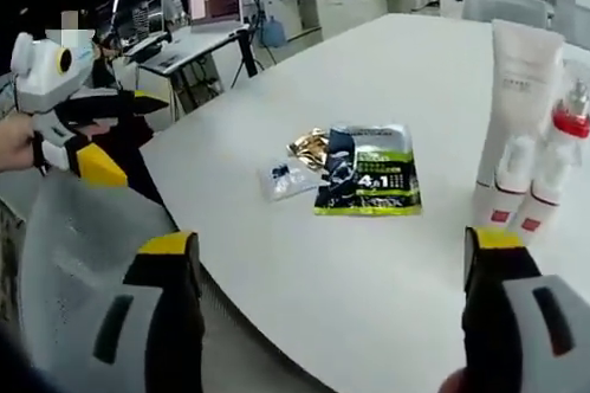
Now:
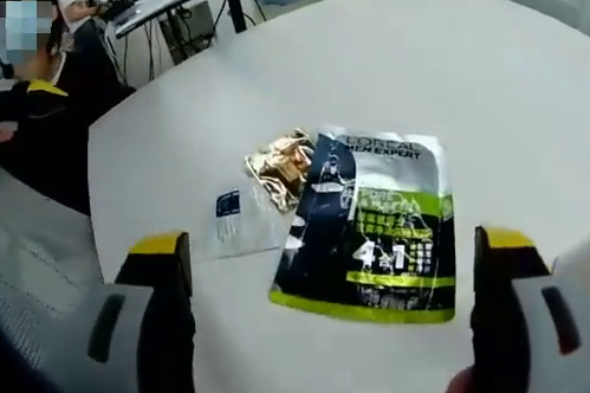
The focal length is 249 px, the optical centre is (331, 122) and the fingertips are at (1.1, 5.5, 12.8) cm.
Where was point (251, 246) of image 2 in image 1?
[299, 189]
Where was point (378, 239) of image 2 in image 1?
[371, 174]
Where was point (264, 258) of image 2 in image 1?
[308, 193]
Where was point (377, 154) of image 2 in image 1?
[366, 136]
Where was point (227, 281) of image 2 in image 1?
[286, 209]
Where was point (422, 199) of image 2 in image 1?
[395, 154]
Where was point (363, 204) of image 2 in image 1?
[361, 159]
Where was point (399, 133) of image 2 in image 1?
[379, 125]
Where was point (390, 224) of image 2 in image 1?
[377, 167]
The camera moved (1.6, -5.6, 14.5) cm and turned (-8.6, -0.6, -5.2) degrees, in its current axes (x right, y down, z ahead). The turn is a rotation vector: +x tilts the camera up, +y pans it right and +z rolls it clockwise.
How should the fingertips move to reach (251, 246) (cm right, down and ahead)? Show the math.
Match in image 1: (299, 189)
Lens distortion: too large to triangulate
Estimated depth ≈ 15.5 cm
Right of the camera ≈ -5.7 cm
Down from the camera ≈ 8.8 cm
From the fingertips = (right, down, depth) - fingertips = (-5.7, 8.8, 15.5) - (1.1, 5.5, 12.8) = (-6.8, 3.3, 2.7) cm
Between the fingers? no
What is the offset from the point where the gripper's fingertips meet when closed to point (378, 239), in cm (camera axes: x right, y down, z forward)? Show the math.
Match in image 1: (371, 174)
Lens distortion: too large to triangulate
Estimated depth ≈ 15.1 cm
Right of the camera ≈ 3.2 cm
Down from the camera ≈ 7.8 cm
From the fingertips = (right, down, depth) - fingertips = (3.2, 7.8, 15.1) - (1.1, 5.5, 12.8) = (2.1, 2.3, 2.3) cm
Between the fingers? no
